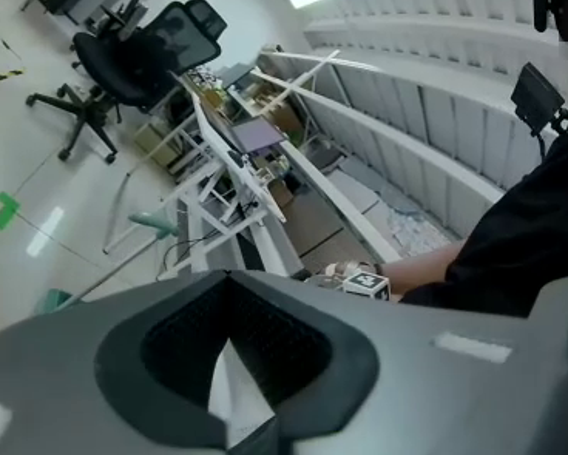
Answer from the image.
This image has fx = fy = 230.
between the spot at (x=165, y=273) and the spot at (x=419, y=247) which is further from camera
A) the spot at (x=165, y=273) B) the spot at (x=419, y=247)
B) the spot at (x=419, y=247)
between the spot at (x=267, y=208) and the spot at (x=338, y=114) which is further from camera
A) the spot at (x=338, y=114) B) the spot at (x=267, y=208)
A) the spot at (x=338, y=114)
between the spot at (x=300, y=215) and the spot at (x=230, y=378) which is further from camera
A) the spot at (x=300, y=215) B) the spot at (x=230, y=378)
A) the spot at (x=300, y=215)
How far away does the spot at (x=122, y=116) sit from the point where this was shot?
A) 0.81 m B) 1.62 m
B) 1.62 m
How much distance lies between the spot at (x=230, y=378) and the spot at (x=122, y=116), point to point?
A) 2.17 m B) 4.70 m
A) 2.17 m
